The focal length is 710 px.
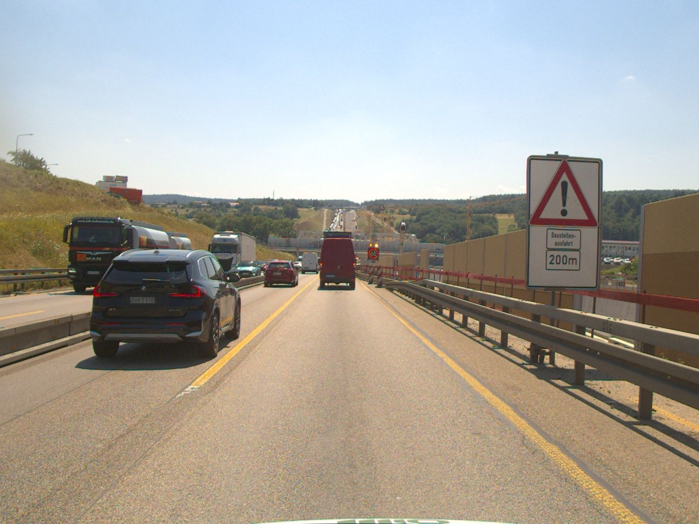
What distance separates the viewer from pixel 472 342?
44.6ft

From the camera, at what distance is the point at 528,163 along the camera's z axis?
11.1 metres

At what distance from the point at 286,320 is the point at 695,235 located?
9.78 m

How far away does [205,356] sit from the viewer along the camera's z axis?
10.3m

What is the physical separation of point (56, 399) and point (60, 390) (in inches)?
19.2

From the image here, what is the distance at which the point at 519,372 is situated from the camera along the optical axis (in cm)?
995

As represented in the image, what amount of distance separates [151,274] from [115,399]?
10.1ft

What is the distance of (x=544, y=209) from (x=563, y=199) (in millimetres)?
348

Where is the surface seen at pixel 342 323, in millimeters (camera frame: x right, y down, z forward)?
(-166, 1416, 17041)

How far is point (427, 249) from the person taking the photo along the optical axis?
2510 inches

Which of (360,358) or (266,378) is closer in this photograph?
(266,378)

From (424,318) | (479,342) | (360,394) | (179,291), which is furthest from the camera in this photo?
(424,318)

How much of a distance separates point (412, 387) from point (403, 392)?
0.53 m

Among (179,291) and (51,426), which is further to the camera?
(179,291)

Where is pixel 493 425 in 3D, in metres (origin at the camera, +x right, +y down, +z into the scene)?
(1.36, 1.48, 6.67)

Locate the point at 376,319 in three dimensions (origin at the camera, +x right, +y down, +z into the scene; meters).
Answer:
(0.71, 1.44, 18.58)

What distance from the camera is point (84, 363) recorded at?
1020 cm

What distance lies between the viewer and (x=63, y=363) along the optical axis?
34.0 ft

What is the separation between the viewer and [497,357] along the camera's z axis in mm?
11427

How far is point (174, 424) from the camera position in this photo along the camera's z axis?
21.6ft

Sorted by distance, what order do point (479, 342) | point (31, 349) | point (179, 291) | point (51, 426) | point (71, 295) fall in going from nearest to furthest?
point (51, 426) → point (179, 291) → point (31, 349) → point (479, 342) → point (71, 295)

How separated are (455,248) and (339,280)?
13.5 meters

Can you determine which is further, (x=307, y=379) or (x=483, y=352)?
(x=483, y=352)
